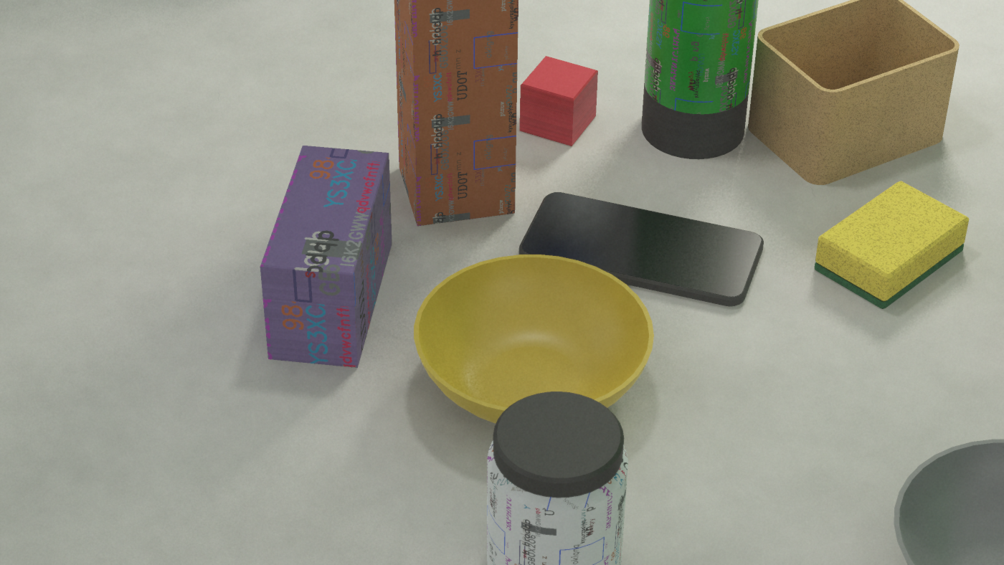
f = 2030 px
<question>Give me the range from the camera to the jar seen at column 556, row 483.</question>
<answer>Depth: 1.08 meters.</answer>
<question>What is the depth value of the sponge seen at column 891, row 244?</question>
<answer>Its depth is about 1.35 meters.</answer>
<question>From this vantage point, how far off is the cube seen at column 558, row 100?</question>
<answer>I'd estimate 1.46 meters.</answer>
<question>How far is point column 394, row 82 located from the sponge seen at column 891, row 244?</question>
<answer>I get 0.41 meters.</answer>
<question>What's the z-distance of point column 452, row 77 from the camera?</question>
<answer>The depth is 1.33 meters.</answer>
<question>From where this photo was taken, how far away is the box seen at column 327, row 257?</question>
<answer>1.26 meters, roughly.</answer>
